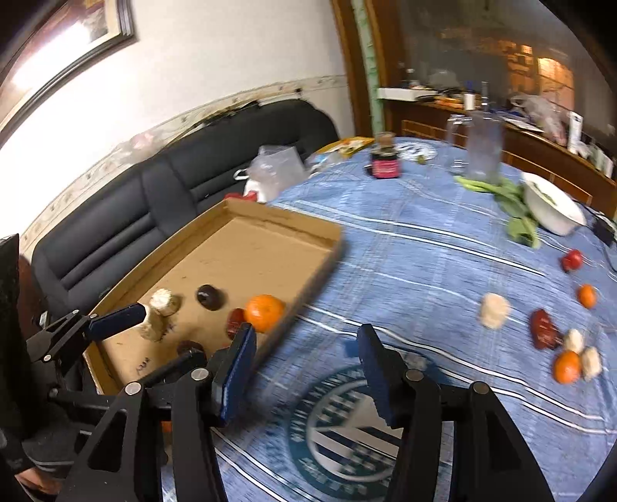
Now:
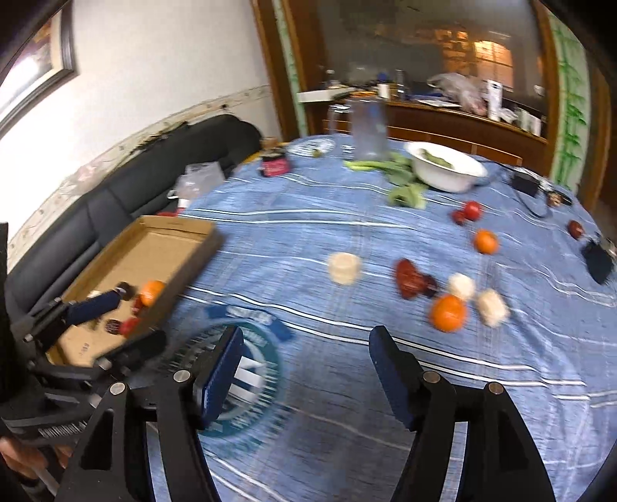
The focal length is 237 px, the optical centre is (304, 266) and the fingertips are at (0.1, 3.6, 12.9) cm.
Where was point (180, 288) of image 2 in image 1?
[299, 308]
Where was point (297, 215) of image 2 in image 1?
[433, 235]
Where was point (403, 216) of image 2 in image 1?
[527, 256]
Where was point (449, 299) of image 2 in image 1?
[568, 354]
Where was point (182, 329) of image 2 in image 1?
[309, 367]
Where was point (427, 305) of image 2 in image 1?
[551, 357]
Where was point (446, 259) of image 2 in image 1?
[566, 312]
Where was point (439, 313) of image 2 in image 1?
[560, 367]
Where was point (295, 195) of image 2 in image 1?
[420, 208]
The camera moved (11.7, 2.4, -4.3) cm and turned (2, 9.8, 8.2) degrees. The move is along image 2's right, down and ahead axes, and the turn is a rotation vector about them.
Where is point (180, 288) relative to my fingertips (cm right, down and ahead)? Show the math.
Match in image 1: (299, 308)
Lens distortion: too large to triangulate
Depth by eye ≈ 26.1 cm
Right of the camera ≈ -15.2 cm
Down from the camera ≈ 2.7 cm
Offset = (right, down, depth) - fingertips = (-15.2, 2.7, 26.1) - (0.1, 3.6, 12.9) = (-15.3, -0.9, 13.2) cm
Between the fingers? no
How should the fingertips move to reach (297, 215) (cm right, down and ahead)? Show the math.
Match in image 1: (433, 235)
Lens distortion: too large to triangulate
Depth by eye ≈ 32.6 cm
Right of the camera = (x - centre x) * depth / focal length = (297 - 304) * 32.6 / 237 = -1.0 cm
Down from the camera = (y - centre y) * depth / focal length = (215 - 266) * 32.6 / 237 = -7.0 cm
Offset = (right, down, depth) - fingertips = (-1.0, -7.0, 32.6) - (0.1, 3.6, 12.9) = (-1.1, -10.6, 19.7) cm
Between the fingers? no
